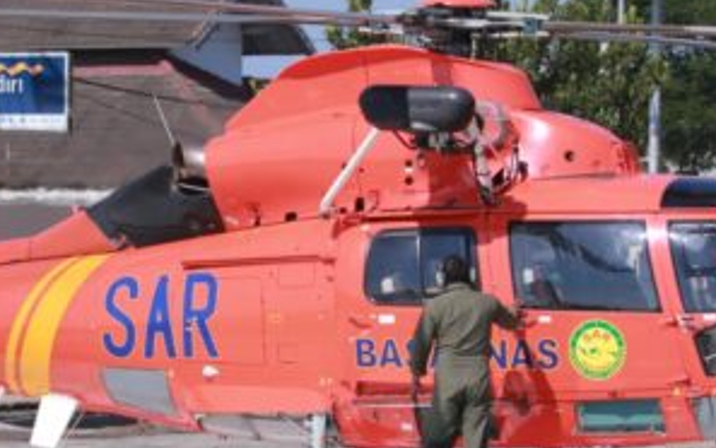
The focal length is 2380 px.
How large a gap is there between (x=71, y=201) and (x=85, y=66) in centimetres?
743

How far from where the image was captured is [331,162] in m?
18.2

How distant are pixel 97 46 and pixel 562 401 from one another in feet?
134

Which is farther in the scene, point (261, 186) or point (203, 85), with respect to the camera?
point (203, 85)

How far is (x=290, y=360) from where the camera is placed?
18.3 m

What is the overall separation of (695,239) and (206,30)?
40.6 m

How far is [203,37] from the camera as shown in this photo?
5707cm

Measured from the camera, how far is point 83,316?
749 inches

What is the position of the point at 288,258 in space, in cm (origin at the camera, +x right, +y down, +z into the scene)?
(-54, 27, 1828)

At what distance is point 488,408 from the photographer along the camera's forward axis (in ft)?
56.6

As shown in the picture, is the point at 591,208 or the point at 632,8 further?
the point at 632,8

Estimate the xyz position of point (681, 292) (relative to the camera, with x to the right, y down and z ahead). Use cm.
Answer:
(233, 50, 1726)

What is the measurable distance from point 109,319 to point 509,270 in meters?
3.39

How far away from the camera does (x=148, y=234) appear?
1927 cm

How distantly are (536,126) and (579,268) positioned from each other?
4.18 ft

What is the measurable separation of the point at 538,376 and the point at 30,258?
4.61 meters

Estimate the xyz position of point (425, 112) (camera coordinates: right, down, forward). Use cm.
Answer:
(49, -81, 1719)

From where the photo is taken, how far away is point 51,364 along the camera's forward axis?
1916cm

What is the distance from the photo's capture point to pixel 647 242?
17332 mm

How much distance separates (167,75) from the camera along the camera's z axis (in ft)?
181
